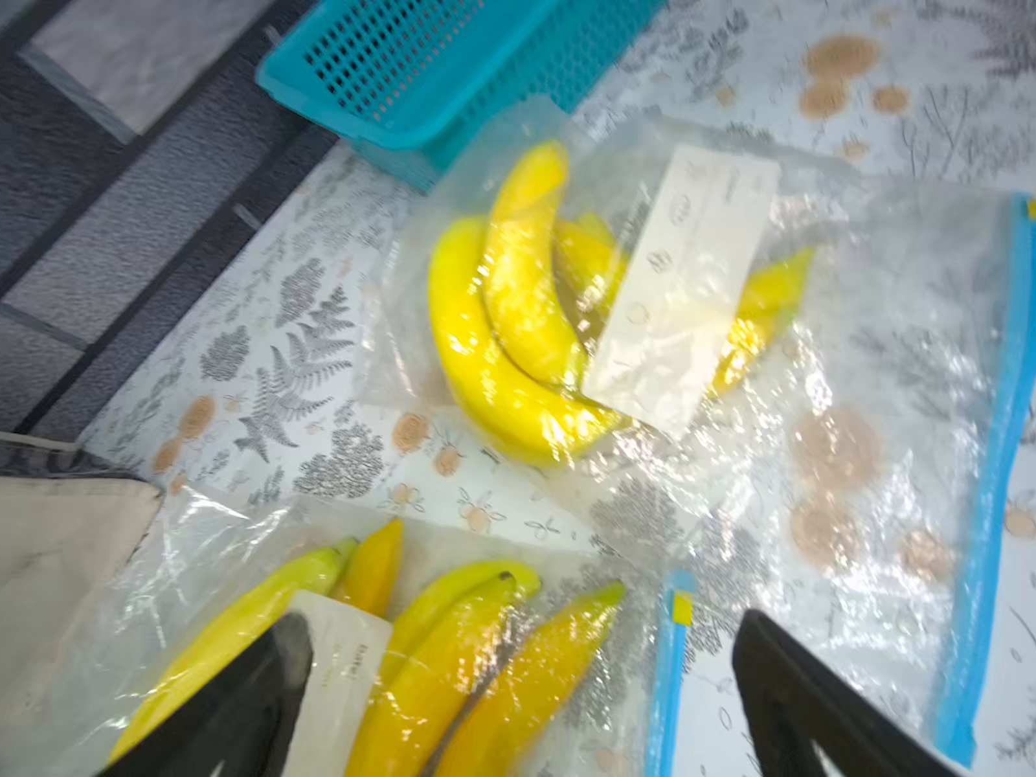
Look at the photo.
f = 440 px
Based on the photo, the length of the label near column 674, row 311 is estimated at 13.4 cm.
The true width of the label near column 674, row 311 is 5.2 cm.
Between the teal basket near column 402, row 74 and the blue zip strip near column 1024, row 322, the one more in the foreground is the blue zip strip.
